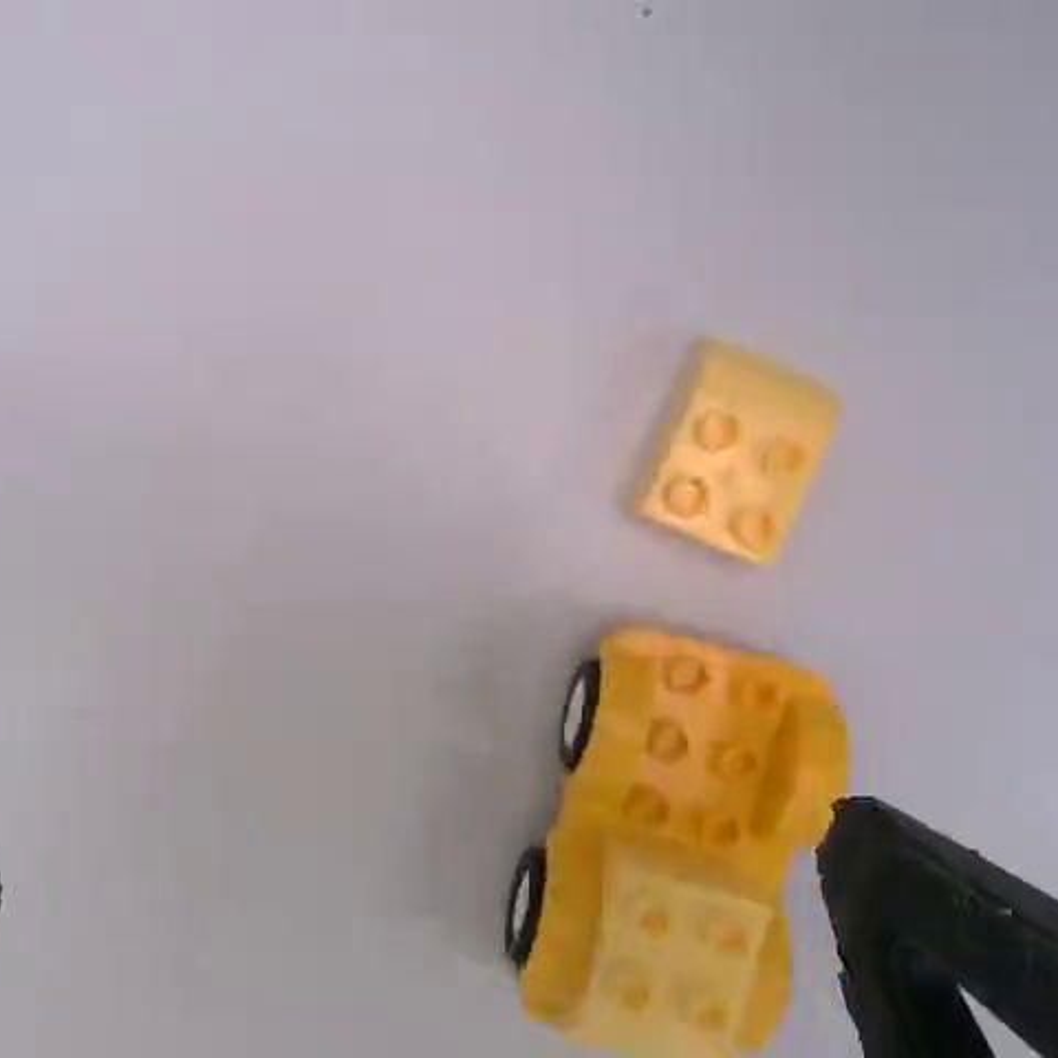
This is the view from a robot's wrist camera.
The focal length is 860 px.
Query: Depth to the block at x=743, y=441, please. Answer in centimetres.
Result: Somewhere near 19 cm.
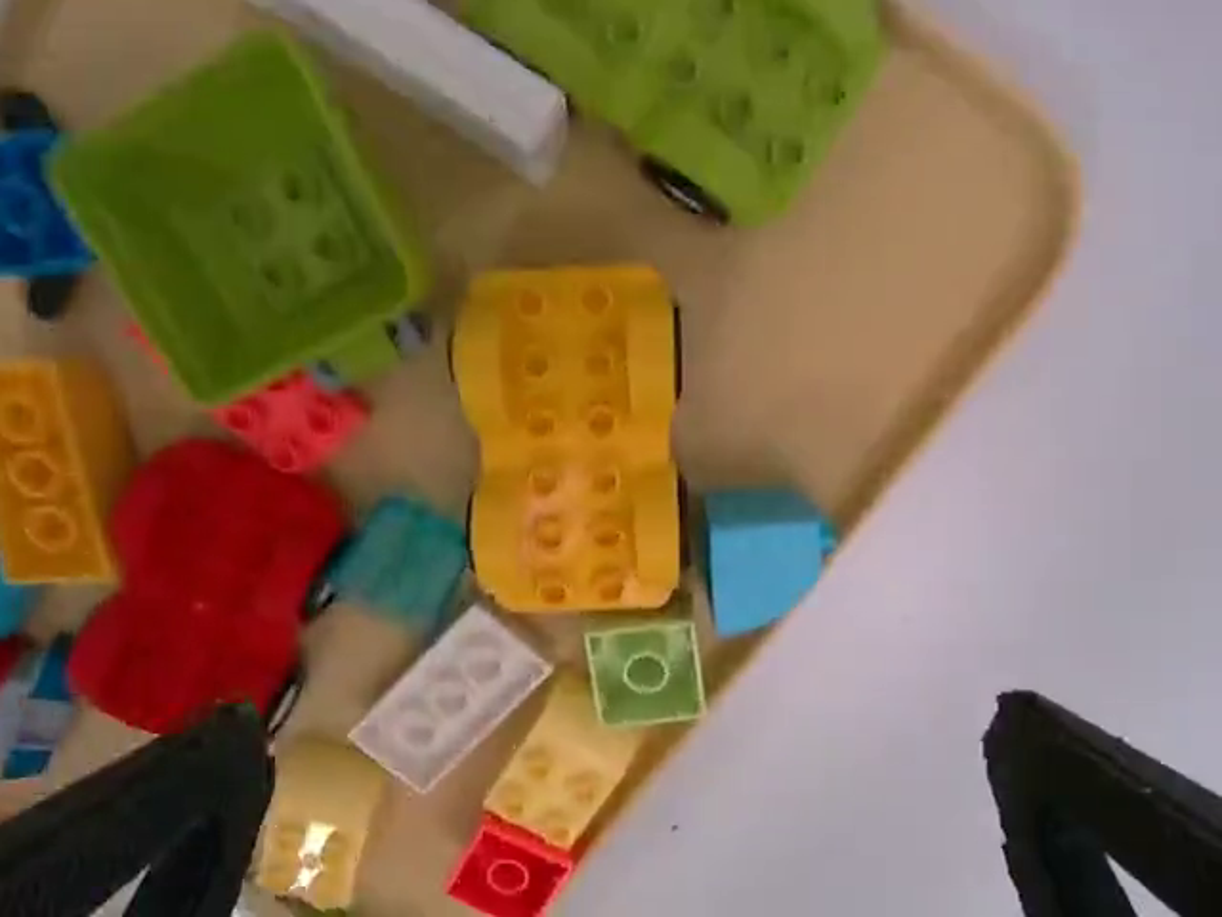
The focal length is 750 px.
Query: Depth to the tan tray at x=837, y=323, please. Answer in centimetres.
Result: Somewhere near 22 cm.
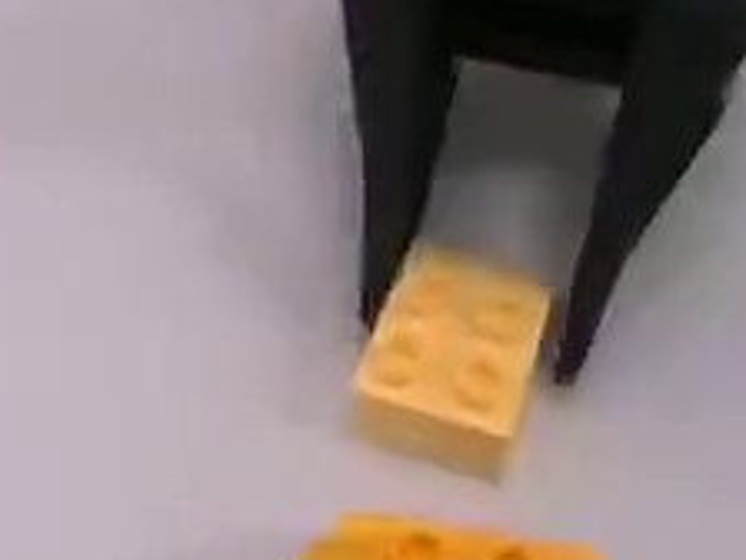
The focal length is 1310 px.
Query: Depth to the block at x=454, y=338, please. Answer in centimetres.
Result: Somewhere near 26 cm.
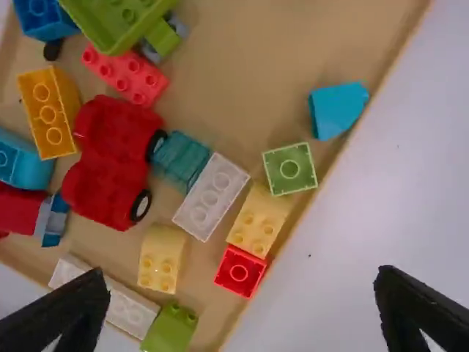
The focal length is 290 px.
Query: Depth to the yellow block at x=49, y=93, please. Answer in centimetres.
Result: Somewhere near 21 cm.
